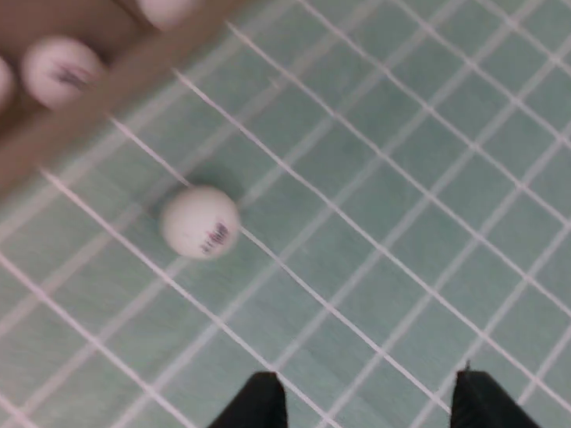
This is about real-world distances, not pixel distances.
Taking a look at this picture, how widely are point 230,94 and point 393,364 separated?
0.650 ft

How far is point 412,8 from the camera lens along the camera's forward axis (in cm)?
49.8

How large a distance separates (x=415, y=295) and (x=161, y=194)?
0.162 m

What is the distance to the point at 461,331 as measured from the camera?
40.8 centimetres

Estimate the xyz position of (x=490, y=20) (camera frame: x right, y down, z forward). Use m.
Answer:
(0.146, -0.139, 0.500)

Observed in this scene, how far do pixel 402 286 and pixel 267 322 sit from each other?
84 mm

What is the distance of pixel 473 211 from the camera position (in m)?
0.439

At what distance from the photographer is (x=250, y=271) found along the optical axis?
41.1 cm

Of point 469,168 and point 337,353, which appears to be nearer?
point 337,353

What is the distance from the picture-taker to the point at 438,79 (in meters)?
0.476

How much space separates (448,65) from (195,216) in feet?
0.696

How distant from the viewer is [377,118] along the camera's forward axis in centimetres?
46.0

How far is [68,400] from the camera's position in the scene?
0.375 metres

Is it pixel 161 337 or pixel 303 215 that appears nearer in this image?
pixel 161 337

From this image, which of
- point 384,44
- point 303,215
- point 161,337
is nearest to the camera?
point 161,337

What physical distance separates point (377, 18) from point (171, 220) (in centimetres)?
21.1

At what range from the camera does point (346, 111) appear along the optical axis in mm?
459

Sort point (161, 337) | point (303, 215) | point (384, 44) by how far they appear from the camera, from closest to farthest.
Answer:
point (161, 337) < point (303, 215) < point (384, 44)

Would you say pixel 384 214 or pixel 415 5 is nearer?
pixel 384 214

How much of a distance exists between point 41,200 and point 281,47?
0.589ft

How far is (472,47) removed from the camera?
490 millimetres

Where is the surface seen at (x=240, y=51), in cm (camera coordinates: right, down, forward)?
(-2.9, -10.6, 47.1)

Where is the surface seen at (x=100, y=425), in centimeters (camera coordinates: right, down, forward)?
(-9.5, 10.9, 37.1)
